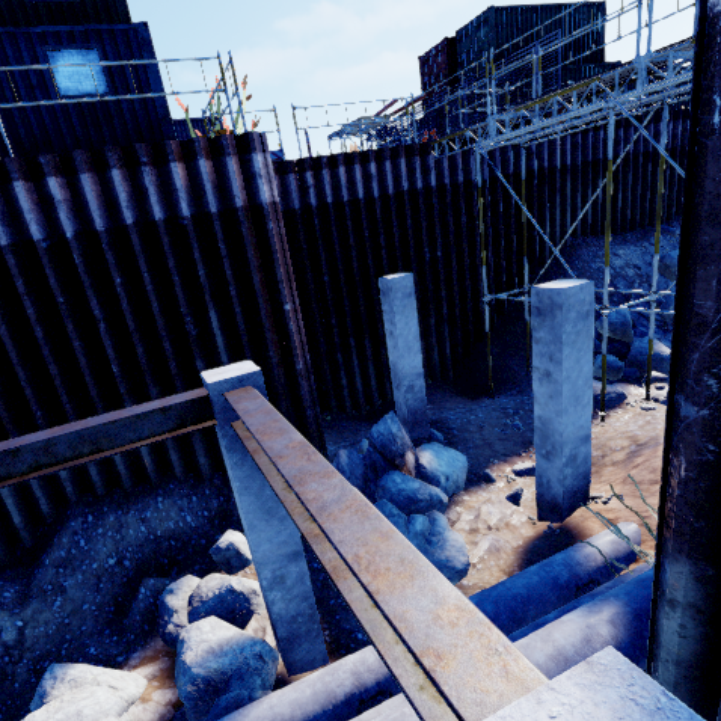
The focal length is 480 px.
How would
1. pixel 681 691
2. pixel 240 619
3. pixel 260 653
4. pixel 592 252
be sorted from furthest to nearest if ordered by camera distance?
1. pixel 592 252
2. pixel 240 619
3. pixel 260 653
4. pixel 681 691

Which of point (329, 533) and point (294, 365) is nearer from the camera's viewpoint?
point (329, 533)

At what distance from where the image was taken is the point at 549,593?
6.16m

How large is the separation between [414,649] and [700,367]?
2.38 metres

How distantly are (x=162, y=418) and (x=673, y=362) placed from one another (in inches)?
186

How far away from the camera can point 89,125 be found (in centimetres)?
1027

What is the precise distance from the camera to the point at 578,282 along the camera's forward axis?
726 cm

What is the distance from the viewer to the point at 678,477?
10.4ft

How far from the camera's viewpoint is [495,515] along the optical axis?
29.3ft

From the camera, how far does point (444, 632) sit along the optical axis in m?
1.75

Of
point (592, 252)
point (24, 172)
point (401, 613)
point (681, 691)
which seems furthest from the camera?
point (592, 252)

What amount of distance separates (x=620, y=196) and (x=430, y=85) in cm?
1183

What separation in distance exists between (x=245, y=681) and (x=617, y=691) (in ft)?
18.9

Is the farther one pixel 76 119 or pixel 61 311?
pixel 76 119

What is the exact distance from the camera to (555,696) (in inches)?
51.7

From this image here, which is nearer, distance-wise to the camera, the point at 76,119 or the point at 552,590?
the point at 552,590

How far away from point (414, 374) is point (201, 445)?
542 centimetres

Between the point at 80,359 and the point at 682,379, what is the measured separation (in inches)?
355

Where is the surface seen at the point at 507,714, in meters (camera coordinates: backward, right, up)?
(-1.28, 0.41, -0.99)

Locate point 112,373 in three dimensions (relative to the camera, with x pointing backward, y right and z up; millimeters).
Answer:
(-8928, -4701, -276)

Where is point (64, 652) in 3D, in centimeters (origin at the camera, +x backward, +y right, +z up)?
(-710, -477, -470)

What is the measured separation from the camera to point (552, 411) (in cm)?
770

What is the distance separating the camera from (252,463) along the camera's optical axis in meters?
5.49
